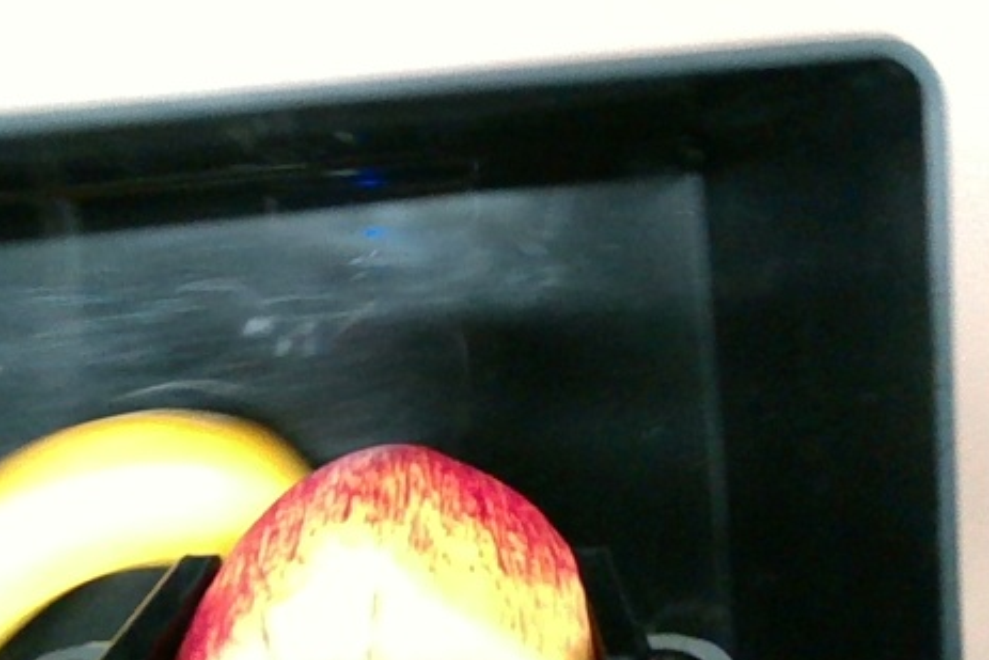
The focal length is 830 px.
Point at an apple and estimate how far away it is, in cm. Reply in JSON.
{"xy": [391, 629], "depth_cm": 11.4}
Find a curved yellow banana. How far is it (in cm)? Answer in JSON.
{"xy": [150, 488], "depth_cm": 21.1}
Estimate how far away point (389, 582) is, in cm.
11.8
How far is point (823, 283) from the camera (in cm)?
18.8
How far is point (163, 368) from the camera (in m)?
0.242
